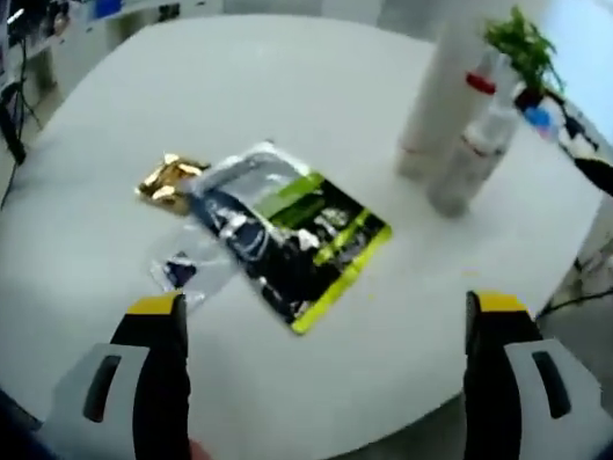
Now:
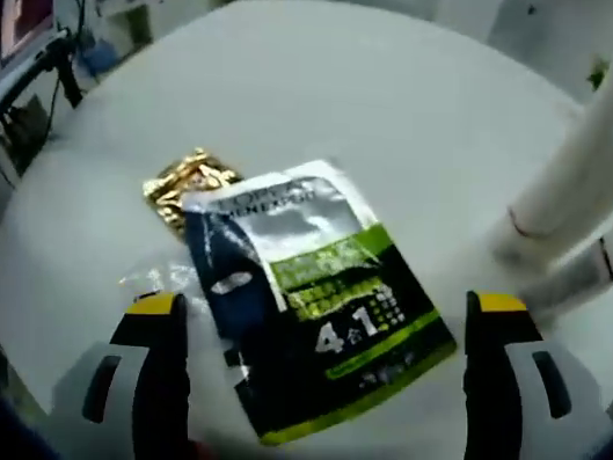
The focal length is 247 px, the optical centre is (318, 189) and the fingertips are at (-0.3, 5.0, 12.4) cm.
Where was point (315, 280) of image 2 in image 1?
[284, 209]
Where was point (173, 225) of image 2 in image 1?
[171, 208]
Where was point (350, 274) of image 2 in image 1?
[305, 200]
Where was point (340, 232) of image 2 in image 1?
[289, 179]
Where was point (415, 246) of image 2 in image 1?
[340, 177]
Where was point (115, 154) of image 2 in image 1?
[93, 176]
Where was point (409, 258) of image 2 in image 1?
[339, 185]
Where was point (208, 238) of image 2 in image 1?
[205, 204]
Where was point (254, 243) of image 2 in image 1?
[238, 198]
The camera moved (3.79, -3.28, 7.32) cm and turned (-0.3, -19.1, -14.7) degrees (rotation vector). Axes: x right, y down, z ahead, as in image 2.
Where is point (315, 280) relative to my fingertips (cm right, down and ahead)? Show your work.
Match in image 1: (284, 209)
Lens distortion: small
Without the rotation = (284, 209) rotated by (0.3, 19.1, 14.7) degrees = (362, 209)
Disparity in y = 209 - 280 = -71 px
Pixels from centre = 209 - 189 = 20 px
Depth = (focal length * move down - pixels from centre * move ahead) / disparity = (247 * (-3.28) - 20 * 7.32) / (-71) = (-810.16 - 146.4) / (-71) = -956.56 / (-71) = 13.5 cm
Right of the camera ≈ -0.1 cm
Down from the camera ≈ 5.2 cm
From the fingertips = (right, down, depth) - fingertips = (-0.1, 5.2, 13.5) - (-0.3, 5.0, 12.4) = (0.2, 0.2, 1.1) cm
Would closing now pinch that exact spot? maybe
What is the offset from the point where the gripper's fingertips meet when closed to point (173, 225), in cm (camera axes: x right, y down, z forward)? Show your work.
Match in image 1: (171, 208)
Lens distortion: large, but it has little effect on this depth
Without the rotation = (171, 208) rotated by (0.3, 19.1, 14.7) degrees = (266, 181)
Disparity in x = 266 - 173 = 93 px
Pixels from centre = 266 - 318 = -52 px
Depth = (focal length * move right - pixels from centre * move ahead) / disparity = (247 * 3.79 - (-52) * 7.32) / 93 = (936.13 - (-380.64)) / 93 = 1316.77 / 93 = 14.2 cm
Right of the camera ≈ -9.6 cm
Down from the camera ≈ 2.3 cm
From the fingertips = (right, down, depth) - fingertips = (-9.6, 2.3, 14.2) - (-0.3, 5.0, 12.4) = (-9.3, -2.7, 1.8) cm
Would closing now pinch that exact spot? no
